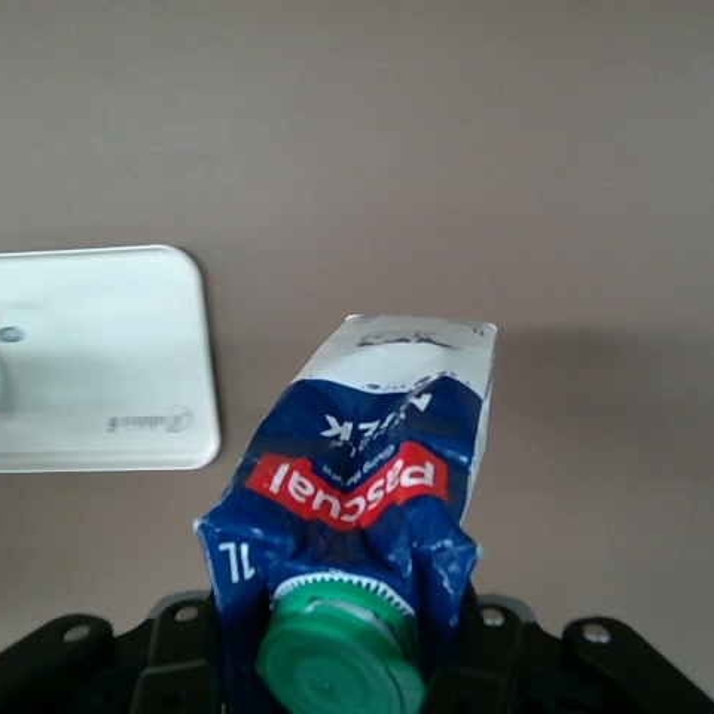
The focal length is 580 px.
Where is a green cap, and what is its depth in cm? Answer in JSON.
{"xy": [336, 650], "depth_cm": 10.4}
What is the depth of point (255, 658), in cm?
11.9
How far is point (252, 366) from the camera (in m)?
0.55
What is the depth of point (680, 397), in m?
0.53
